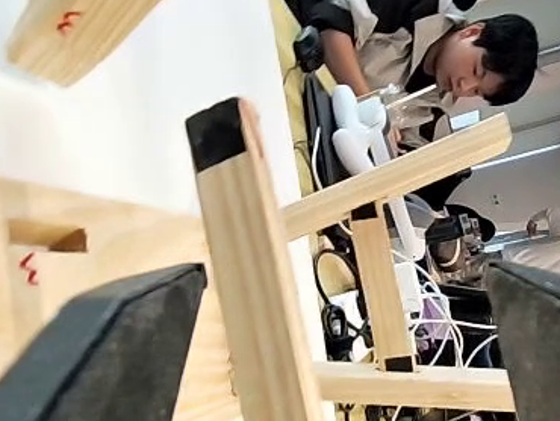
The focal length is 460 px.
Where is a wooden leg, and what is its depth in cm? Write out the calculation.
Pixel: (277, 388)
Opposite edges: (222, 312), (296, 296)
Apparent span = sqrt((296 - 222)^2 + (312 - 296)^2) = 76 px
True span: about 2.4 cm
Depth = focal length * true span / apparent span = 460 * 2.4 / 76 = 14.5 cm
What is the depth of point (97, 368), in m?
0.06
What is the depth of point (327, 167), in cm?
65.4
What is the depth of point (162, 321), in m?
0.08
